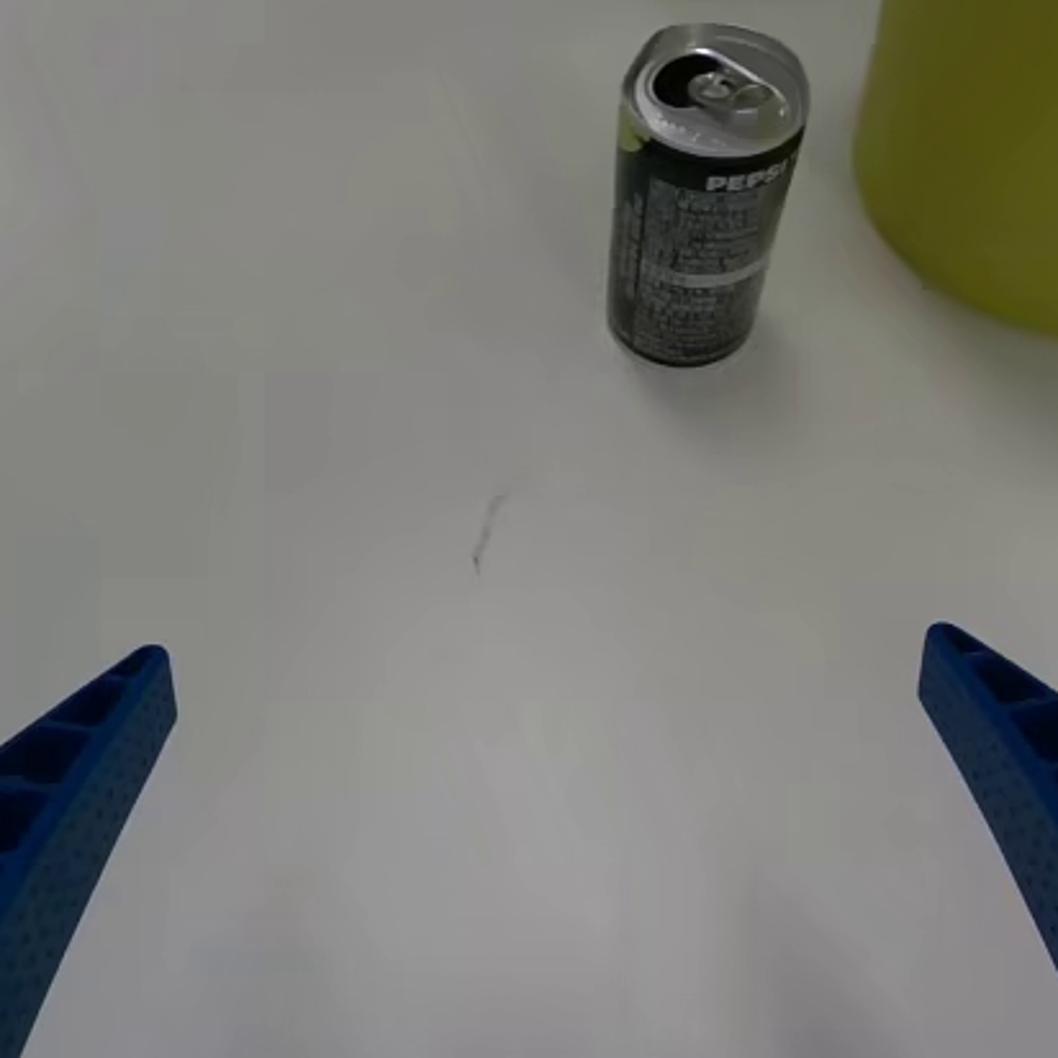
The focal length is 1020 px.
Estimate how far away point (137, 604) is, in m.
0.29
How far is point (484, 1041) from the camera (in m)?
0.23
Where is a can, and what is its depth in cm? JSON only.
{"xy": [707, 147], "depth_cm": 26.2}
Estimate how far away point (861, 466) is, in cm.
32.4
